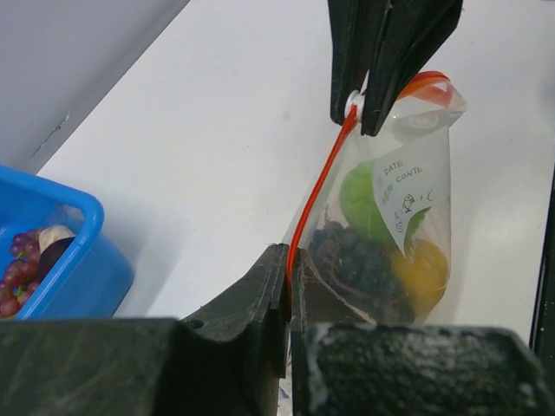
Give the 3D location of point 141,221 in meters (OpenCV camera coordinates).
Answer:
(-0.178, 0.018, 0.509)

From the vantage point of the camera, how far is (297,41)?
25.27 inches

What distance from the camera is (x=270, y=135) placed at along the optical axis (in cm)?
53.8

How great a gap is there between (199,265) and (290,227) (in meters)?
0.12

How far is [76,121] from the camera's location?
0.66 m

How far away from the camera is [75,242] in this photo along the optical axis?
13.76 inches

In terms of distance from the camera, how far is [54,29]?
634mm

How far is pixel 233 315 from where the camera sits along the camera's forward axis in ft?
0.26

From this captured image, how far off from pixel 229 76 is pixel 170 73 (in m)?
0.12

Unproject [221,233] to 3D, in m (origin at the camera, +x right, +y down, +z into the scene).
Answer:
(-0.068, 0.032, 0.469)

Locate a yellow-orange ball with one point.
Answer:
(420, 264)

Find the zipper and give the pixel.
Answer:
(319, 186)

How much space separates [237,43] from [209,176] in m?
0.29

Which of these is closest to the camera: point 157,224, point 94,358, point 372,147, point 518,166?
point 94,358

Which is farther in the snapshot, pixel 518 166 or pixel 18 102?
pixel 18 102

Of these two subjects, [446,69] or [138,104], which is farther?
[138,104]

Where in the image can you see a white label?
[406, 186]

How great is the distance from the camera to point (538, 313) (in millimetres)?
339

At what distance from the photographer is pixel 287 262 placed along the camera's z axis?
122 millimetres

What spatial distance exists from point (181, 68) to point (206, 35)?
3.67 inches
